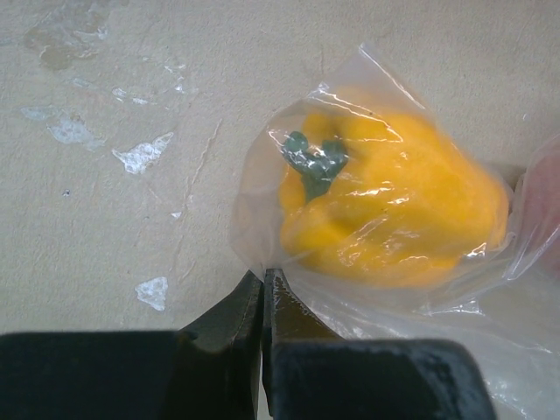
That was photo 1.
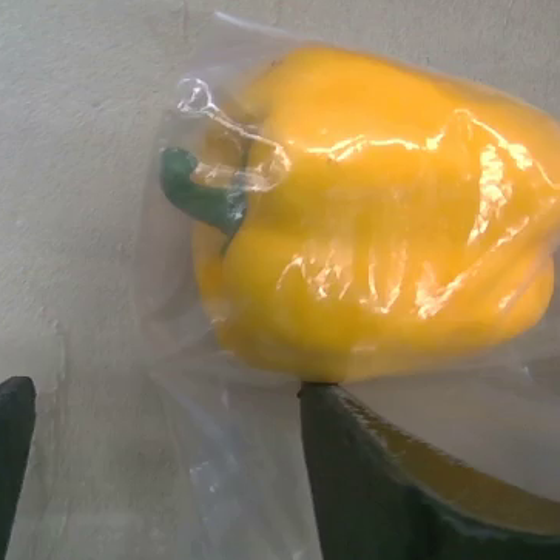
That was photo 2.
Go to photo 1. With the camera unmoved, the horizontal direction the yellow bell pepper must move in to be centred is left.
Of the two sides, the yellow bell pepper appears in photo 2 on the right.
